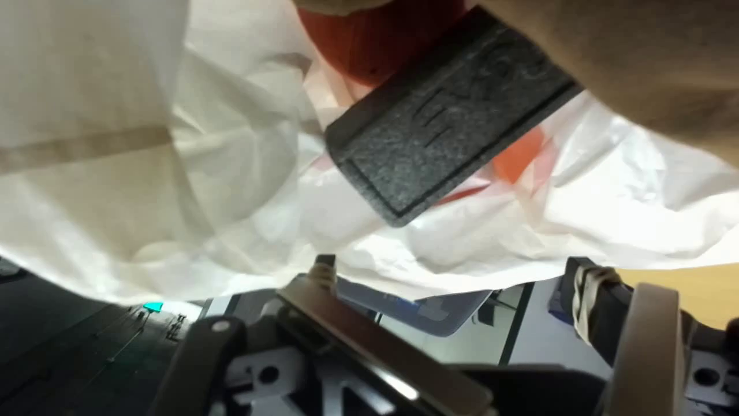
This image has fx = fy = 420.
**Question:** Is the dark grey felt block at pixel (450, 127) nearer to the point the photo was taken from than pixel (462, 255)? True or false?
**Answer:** true

